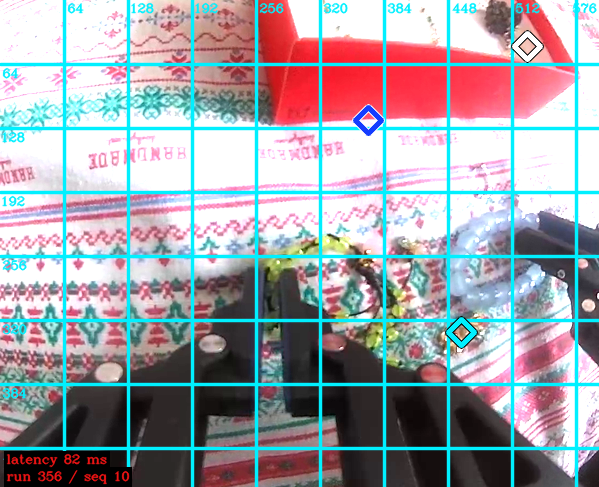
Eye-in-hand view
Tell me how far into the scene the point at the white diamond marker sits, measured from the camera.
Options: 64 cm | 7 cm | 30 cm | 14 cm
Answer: 14 cm
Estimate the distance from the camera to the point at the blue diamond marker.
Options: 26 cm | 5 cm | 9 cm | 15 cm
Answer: 15 cm
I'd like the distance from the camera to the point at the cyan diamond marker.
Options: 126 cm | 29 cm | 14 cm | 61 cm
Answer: 14 cm
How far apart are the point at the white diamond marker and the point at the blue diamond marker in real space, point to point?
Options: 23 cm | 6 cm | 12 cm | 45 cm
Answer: 12 cm
